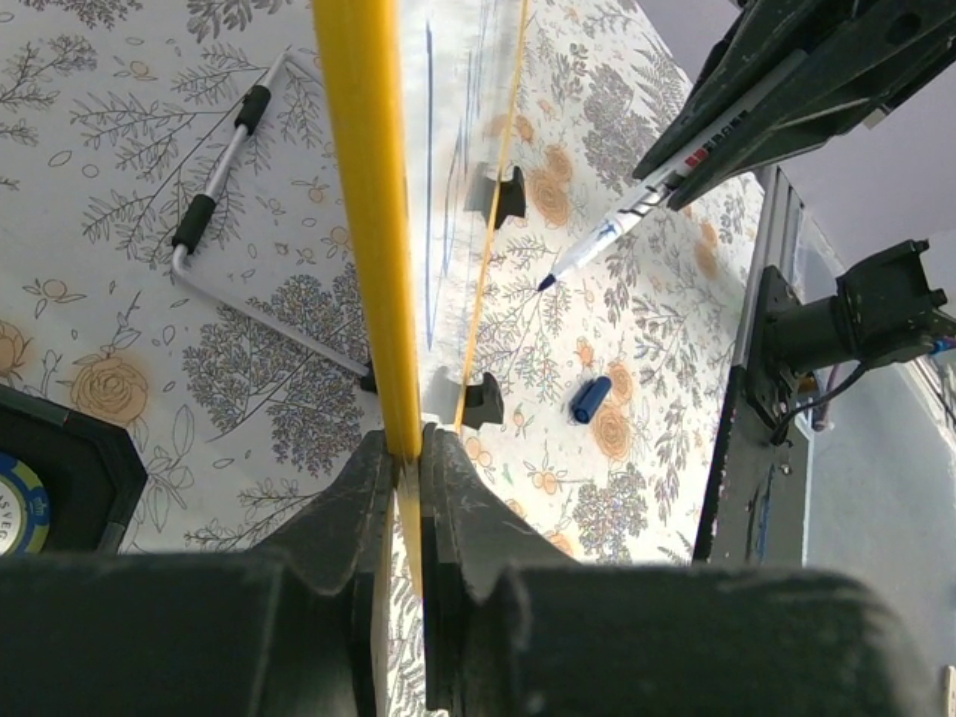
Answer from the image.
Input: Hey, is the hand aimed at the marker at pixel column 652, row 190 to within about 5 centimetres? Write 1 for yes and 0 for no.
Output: 0
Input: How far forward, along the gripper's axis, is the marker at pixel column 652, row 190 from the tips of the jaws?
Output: 10.8 centimetres
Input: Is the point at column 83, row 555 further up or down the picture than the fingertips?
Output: down
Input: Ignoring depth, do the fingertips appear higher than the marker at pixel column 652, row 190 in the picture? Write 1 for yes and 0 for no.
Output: 0
